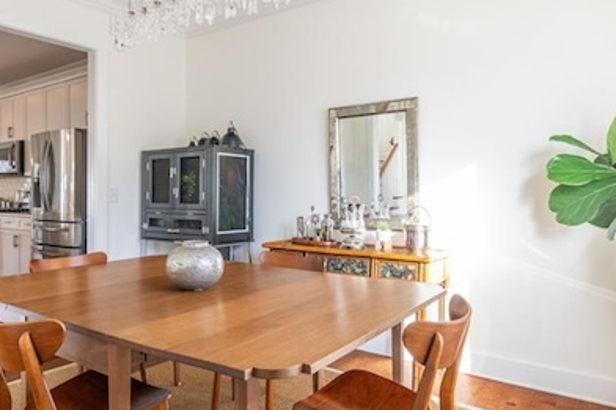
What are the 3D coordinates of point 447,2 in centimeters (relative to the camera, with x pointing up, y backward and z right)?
(137, -305, 94)

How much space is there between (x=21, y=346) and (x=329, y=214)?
8.32 feet

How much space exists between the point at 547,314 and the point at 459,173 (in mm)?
988

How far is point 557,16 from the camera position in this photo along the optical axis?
2674 mm

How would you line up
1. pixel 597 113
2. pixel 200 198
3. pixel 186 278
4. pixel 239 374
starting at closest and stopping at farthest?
pixel 239 374 → pixel 186 278 → pixel 597 113 → pixel 200 198

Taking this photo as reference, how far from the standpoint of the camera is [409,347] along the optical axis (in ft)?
3.90

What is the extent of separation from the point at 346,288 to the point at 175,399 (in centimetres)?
138

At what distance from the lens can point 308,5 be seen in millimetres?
3695

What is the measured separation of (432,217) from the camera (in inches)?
124

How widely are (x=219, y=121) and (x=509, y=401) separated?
3202mm

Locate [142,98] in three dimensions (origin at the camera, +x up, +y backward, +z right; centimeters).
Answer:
(99, -419, -153)

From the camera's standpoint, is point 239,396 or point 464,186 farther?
point 464,186

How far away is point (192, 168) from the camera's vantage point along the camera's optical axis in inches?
152

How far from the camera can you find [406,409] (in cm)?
149

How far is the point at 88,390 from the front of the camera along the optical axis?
63.8 inches

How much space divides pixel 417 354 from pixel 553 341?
200cm

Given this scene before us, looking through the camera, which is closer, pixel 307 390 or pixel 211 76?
pixel 307 390

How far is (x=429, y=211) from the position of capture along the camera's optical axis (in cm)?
316

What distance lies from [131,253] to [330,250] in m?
2.13

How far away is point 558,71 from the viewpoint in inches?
105

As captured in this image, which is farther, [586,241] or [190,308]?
[586,241]

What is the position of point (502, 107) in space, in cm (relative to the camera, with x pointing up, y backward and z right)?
(61, -285, 121)

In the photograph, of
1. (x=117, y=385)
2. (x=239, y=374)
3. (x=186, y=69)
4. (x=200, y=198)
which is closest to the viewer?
(x=239, y=374)
